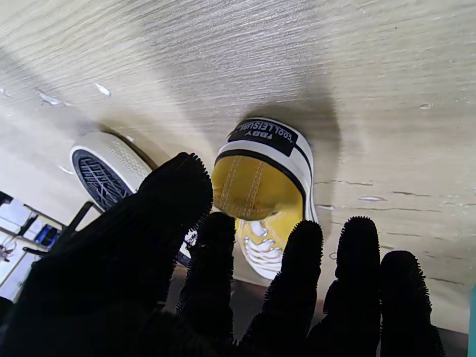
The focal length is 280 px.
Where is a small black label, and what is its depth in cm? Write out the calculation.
Pixel: (260, 130)
Opposite edges: (235, 128), (295, 142)
Size in the image = √((295 − 235)² + (142 − 128)²) = 62 px
Actual size ≈ 4.0 cm
Depth = focal length × actual size / size in the image = 280 × 4.0 / 62 = 18.1 cm
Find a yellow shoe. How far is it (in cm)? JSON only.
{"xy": [262, 172], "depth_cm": 15.5}
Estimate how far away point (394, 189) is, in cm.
20.2
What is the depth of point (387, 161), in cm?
18.1
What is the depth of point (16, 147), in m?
0.415
